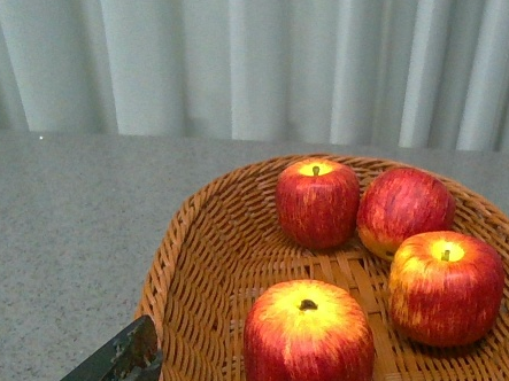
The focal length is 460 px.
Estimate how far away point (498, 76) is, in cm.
61.0
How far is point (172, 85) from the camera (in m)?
0.646
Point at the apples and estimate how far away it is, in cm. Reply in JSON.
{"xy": [309, 355], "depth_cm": 20.9}
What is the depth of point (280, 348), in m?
0.210
